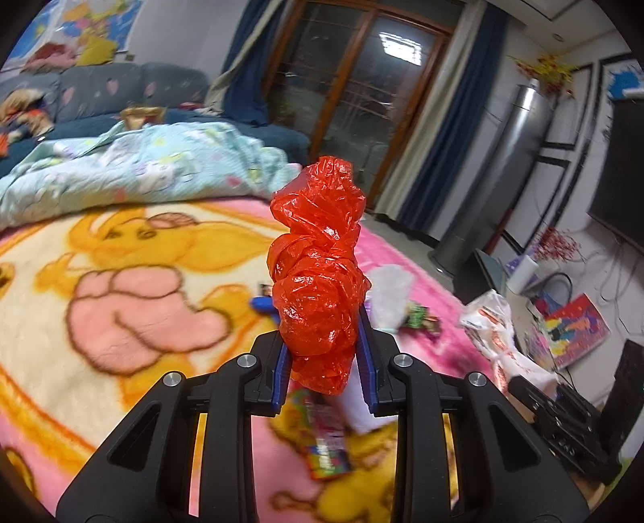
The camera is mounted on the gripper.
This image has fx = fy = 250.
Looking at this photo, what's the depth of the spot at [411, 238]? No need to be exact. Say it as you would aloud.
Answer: two hundred twenty-five centimetres
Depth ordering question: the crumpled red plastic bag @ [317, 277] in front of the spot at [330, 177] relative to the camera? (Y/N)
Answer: Y
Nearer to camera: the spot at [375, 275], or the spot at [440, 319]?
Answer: the spot at [375, 275]
